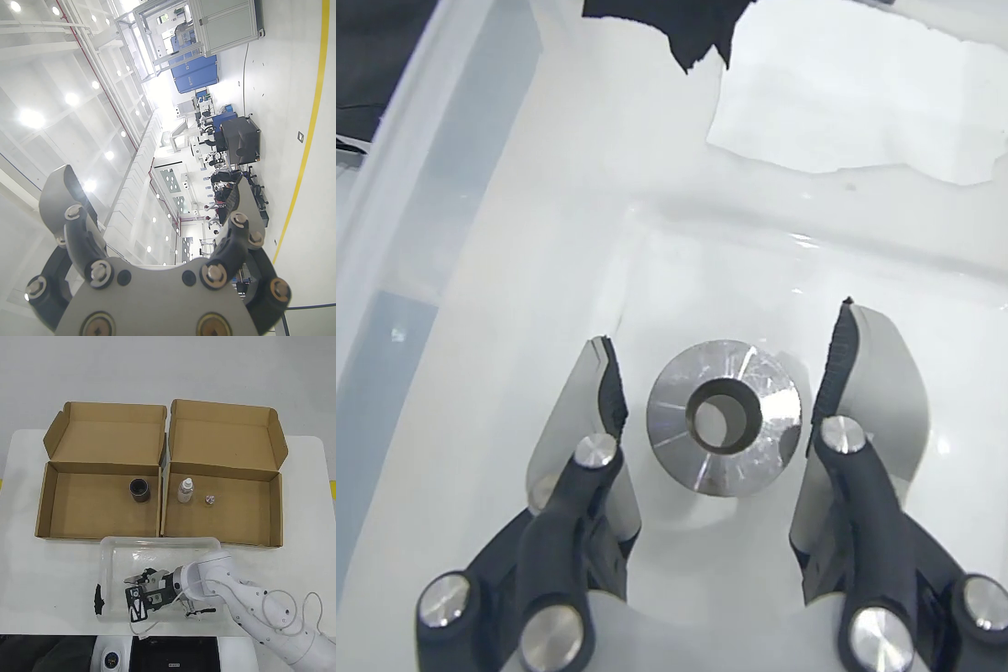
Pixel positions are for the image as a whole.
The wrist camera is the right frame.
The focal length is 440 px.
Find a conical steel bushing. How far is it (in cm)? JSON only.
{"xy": [724, 461], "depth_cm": 10.5}
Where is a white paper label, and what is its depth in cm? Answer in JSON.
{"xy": [871, 101], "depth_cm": 10.4}
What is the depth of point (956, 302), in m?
0.17
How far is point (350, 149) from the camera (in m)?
0.44
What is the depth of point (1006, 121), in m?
0.10
